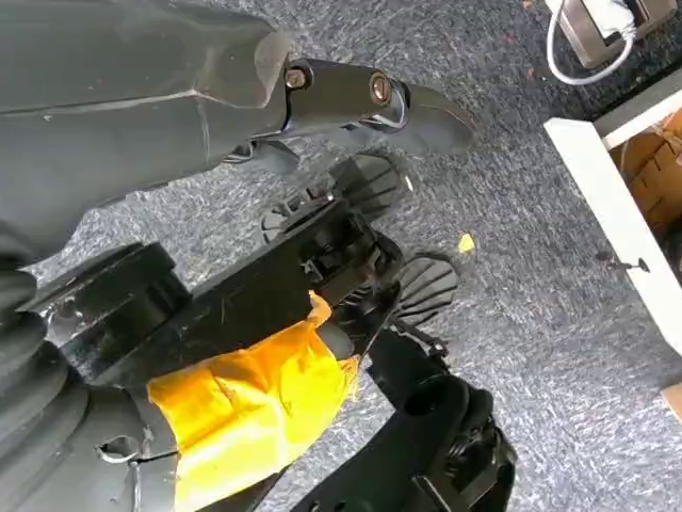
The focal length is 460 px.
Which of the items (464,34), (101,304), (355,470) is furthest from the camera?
(464,34)

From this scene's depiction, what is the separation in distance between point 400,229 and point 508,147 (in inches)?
8.21

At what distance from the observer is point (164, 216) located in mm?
811

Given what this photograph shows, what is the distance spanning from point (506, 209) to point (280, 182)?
1.200ft

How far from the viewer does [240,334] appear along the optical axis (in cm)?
24.2

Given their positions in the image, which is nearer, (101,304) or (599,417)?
(101,304)

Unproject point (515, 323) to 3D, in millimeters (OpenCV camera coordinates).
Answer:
(299, 116, 774)

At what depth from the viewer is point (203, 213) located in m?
0.799

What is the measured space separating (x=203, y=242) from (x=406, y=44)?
0.470m

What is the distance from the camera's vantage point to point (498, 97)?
0.660 metres

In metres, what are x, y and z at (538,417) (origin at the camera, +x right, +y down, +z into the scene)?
(0.367, 0.300, 0.832)

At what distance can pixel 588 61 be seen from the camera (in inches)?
24.36

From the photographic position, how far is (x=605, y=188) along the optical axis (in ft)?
1.928

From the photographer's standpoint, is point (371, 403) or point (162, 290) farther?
point (371, 403)

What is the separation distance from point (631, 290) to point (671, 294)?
14.9 centimetres

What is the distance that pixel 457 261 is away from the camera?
753 millimetres

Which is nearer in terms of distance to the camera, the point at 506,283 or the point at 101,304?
the point at 101,304

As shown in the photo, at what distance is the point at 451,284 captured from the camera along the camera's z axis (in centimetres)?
76.0

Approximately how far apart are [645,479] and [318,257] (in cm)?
90.0

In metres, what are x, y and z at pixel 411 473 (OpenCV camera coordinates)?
(0.049, 0.150, 0.312)

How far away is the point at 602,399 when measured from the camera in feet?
2.626

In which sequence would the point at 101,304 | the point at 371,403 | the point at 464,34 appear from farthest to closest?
1. the point at 371,403
2. the point at 464,34
3. the point at 101,304

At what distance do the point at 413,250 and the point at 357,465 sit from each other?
0.457m
